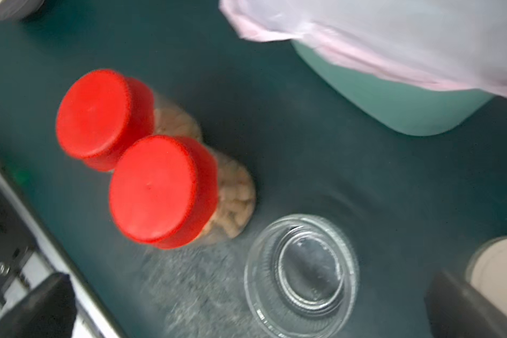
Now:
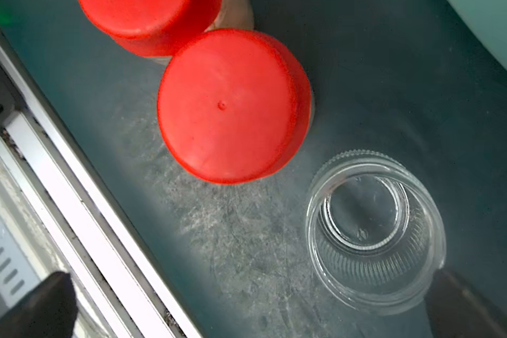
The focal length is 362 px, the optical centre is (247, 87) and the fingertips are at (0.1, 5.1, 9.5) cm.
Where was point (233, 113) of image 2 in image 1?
[155, 189]
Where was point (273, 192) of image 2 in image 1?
[238, 273]
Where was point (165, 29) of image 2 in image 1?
[113, 146]
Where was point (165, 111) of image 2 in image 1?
[115, 201]
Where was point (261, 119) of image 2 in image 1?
[173, 187]
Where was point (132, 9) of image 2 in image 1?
[91, 138]
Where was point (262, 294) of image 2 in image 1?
out of view
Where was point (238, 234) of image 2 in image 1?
[214, 321]
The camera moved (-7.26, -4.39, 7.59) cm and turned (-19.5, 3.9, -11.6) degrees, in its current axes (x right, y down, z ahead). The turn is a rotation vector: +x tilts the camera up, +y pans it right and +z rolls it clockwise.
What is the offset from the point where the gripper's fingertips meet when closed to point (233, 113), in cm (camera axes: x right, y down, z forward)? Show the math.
Same point in image 1: (155, 189)
Lens distortion: small
Without the rotation = (155, 189) rotated by (19.5, -3.9, 11.6) degrees = (125, 42)
Shift in x = 125 - 233 = -108 px
Pixels from centre = 125 - 247 = -122 px
Depth = (focal length * move right - pixels from centre * move ahead) / shift = (362 * (-7.26) - (-122) * 7.59) / (-108) = (-2628.12 - (-925.98)) / (-108) = -1702.14 / (-108) = 15.8 cm
Right of the camera = (x - centre x) * depth / focal length = (233 - 247) * 15.8 / 362 = -0.6 cm
Down from the camera = (y - centre y) * depth / focal length = (113 - 87) * 15.8 / 362 = 1.1 cm
Offset = (right, down, depth) - fingertips = (-0.6, 1.1, 15.8) - (0.1, 5.1, 9.5) = (-0.7, -4.0, 6.3) cm
Between the fingers? no
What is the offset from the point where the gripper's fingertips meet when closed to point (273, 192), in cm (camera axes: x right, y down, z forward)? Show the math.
Same point in image 1: (238, 273)
Lens distortion: small
Without the rotation = (238, 273) rotated by (19.5, -3.9, 11.6) degrees = (193, 130)
Shift in x = 193 - 273 = -80 px
Pixels from centre = 193 - 247 = -54 px
Depth = (focal length * move right - pixels from centre * move ahead) / shift = (362 * (-7.26) - (-54) * 7.59) / (-80) = (-2628.12 - (-409.86)) / (-80) = -2218.26 / (-80) = 27.7 cm
Right of the camera ≈ 2.0 cm
Down from the camera ≈ 7.5 cm
Offset = (right, down, depth) - fingertips = (2.0, 7.5, 27.7) - (0.1, 5.1, 9.5) = (1.9, 2.4, 18.2) cm
Between the fingers? no
